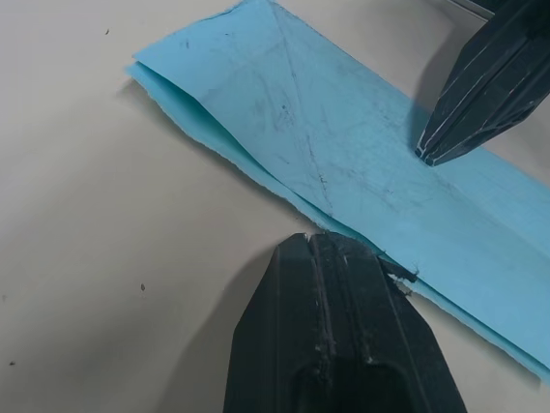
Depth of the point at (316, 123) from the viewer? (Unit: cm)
11.7 centimetres
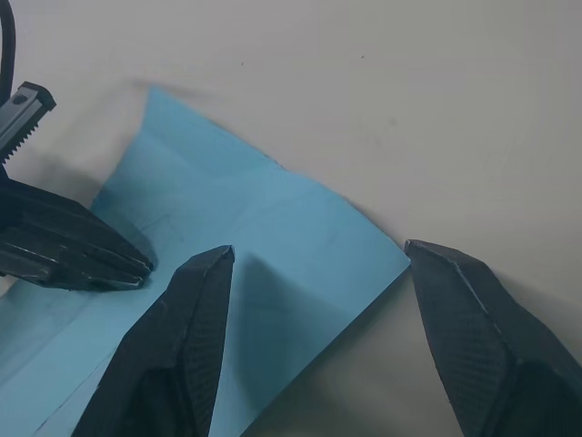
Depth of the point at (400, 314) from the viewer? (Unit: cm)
9.5 centimetres
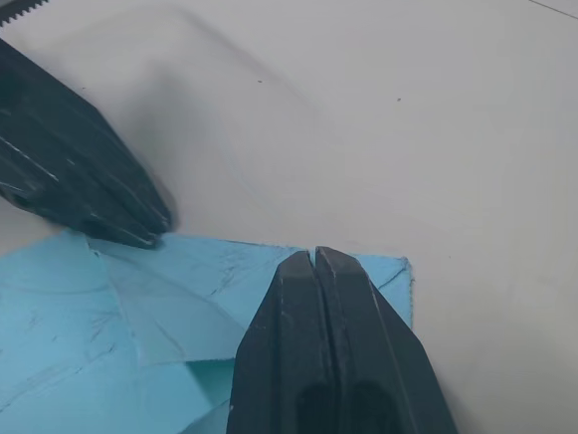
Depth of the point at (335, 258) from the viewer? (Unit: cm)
8.3 centimetres
